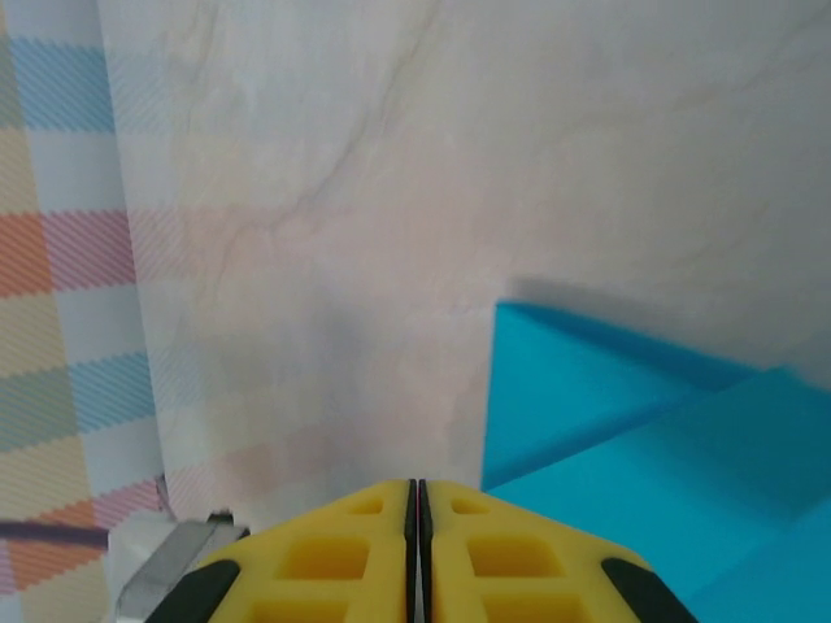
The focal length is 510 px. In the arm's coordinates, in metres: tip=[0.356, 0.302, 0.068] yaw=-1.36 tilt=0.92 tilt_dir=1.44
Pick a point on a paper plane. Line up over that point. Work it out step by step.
Paper plane: pixel (610, 390)
Where the gripper would land: (585, 427)
Gap right in the image ~ 0.007 m
Gap up in the image ~ 0.012 m
Image right, in the arm's axes = (cos(yaw), sin(yaw)) = (cos(-1.36), sin(-1.36)) = (0.209, -0.978)
Image up, in the arm's axes = (-sin(yaw), cos(yaw)) = (0.978, 0.209)
Move = gap right * image right + gap up * image up = 0.007 * (0.209, -0.978) + 0.012 * (0.978, 0.209) = (0.013, -0.004) m
Target = tip + move = (0.356, 0.302) + (0.013, -0.004) = (0.369, 0.298) m
Length of the move = sqrt(0.013**2 + (-0.004)**2) = 0.014 m
Lined up before moving (within 0.02 m)? 0.014 < 0.02, so yes
